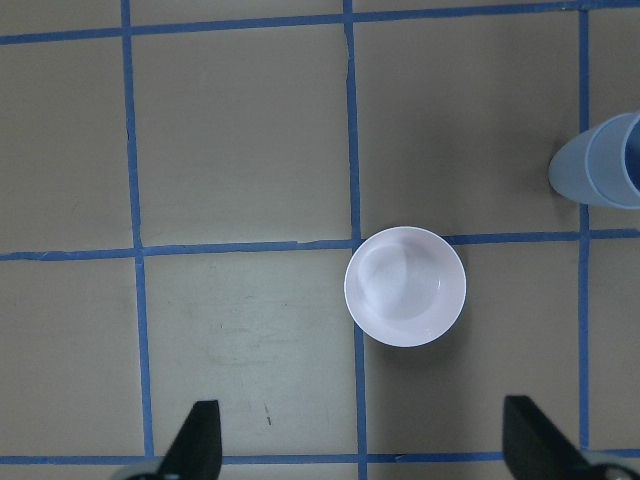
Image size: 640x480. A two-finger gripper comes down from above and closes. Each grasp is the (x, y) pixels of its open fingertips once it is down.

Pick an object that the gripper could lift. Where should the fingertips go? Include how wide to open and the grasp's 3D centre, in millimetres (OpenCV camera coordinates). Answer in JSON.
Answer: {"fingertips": [[417, 293], [472, 307]], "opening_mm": 60, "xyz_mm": [128, 65, 490]}

